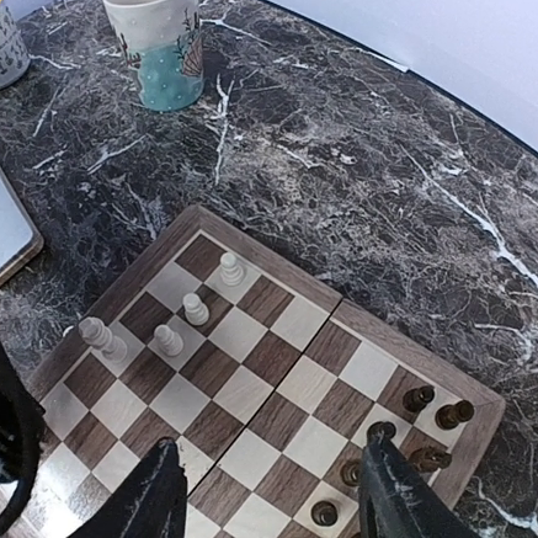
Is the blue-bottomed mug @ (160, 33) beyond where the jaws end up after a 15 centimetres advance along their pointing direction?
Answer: yep
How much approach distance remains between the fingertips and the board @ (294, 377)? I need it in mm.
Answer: Still 140 millimetres.
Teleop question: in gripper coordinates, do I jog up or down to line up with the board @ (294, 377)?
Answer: Go down.
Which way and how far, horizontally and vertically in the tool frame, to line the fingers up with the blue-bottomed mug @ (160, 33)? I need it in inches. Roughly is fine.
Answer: It's 4 inches left and 4 inches up.
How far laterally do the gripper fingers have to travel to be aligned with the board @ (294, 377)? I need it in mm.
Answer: From here, 15 millimetres right.
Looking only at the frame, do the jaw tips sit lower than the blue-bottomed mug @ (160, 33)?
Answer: Yep.
